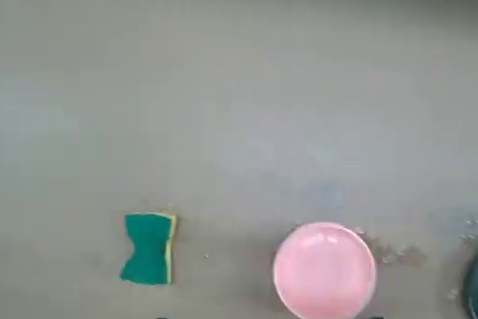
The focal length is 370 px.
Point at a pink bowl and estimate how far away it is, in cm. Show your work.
Pixel: (324, 270)
Opposite edges: (287, 236), (361, 310)
Span in the image = √((361 - 287)² + (310 - 236)²) = 105 px
Real span ≈ 14.2 cm
Distance from the camera = focal length · real span / span in the image = 370 · 14.2 / 105 = 50.0 cm
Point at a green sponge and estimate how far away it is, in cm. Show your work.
Pixel: (151, 230)
Opposite edges: (145, 283), (150, 213)
Span in the image = √((150 - 145)² + (283 - 213)²) = 70 px
Real span ≈ 10.5 cm
Distance from the camera = focal length · real span / span in the image = 370 · 10.5 / 70 = 55.5 cm
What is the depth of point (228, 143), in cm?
53.4
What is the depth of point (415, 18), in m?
0.519
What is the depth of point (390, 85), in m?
0.525
